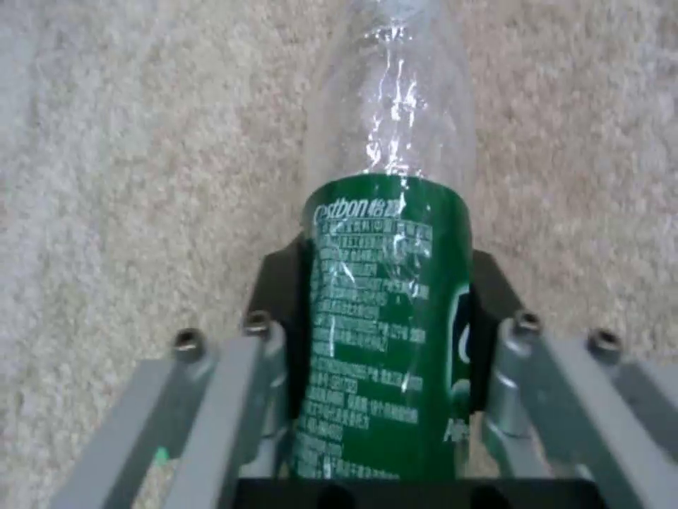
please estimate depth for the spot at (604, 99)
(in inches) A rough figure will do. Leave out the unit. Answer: 5
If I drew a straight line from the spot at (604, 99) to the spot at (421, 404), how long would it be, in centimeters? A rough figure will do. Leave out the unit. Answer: 12
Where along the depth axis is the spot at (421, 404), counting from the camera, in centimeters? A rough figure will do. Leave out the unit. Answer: 8
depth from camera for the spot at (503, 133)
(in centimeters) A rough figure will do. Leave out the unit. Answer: 14
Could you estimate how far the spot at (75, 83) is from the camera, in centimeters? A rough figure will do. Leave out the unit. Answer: 17
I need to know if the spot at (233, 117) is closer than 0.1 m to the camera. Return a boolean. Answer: False
